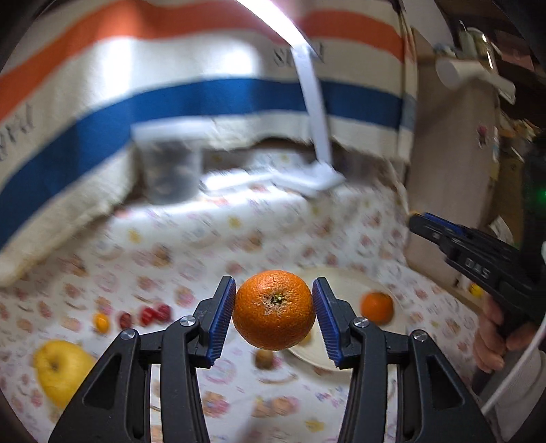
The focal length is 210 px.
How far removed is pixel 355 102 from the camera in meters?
0.27

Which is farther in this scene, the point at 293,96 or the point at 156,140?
the point at 293,96

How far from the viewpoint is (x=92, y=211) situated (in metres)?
0.17

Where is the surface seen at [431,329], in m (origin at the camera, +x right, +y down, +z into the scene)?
(0.263, 0.167, 0.239)

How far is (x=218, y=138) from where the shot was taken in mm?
283

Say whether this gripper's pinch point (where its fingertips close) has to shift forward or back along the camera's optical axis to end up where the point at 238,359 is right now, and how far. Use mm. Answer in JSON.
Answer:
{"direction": "forward", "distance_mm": 79}

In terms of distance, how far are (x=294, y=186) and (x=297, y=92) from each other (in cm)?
18.1

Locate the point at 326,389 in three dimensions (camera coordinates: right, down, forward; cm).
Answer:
(5.9, 17.7, 17.3)

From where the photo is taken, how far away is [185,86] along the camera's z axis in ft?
0.78

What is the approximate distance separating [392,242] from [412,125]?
0.29 m

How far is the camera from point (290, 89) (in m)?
0.32

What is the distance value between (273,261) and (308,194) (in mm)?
120

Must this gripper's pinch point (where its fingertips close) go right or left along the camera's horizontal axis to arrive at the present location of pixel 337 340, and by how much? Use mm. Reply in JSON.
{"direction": "right", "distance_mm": 25}

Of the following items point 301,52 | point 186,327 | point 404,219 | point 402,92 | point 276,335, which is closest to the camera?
point 186,327

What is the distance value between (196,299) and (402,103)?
0.46 metres

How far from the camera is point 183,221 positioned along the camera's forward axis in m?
0.24

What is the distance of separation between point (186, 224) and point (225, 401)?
21.2 centimetres

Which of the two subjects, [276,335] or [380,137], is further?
[380,137]

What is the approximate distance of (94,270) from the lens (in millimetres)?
205

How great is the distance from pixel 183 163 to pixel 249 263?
0.17 meters

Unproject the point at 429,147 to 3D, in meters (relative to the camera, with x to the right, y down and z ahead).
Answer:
(0.343, -0.175, 0.336)

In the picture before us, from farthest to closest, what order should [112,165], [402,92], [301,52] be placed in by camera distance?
[402,92] → [301,52] → [112,165]

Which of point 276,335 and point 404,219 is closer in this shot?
point 276,335

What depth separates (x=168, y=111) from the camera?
0.25 meters

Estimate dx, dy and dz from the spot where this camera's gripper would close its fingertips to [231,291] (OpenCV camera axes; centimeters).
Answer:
(-2.2, 0.0, -2.0)

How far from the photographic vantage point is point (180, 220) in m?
0.24

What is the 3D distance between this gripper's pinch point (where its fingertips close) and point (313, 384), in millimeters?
155
